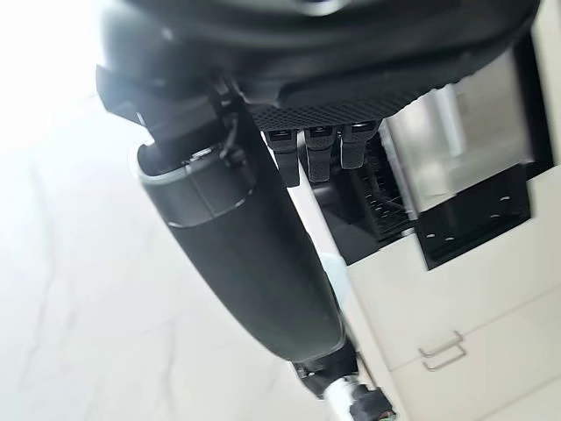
Q: What's the difference between how far the point at (452,301) is and how far the point at (344,239) is from the camera? Report lengths in mm. Leave out the unit.
A: 107
Q: Estimate the camera's range to the point at (384,91). Report lengths in mm. Leave out the unit.
A: 61
Q: closer to camera: the point at (499,208) or the point at (254,281)?
A: point at (254,281)
Q: What's the camera depth reading for the point at (229,190)? Report lengths in mm. Leave out the unit.
A: 62
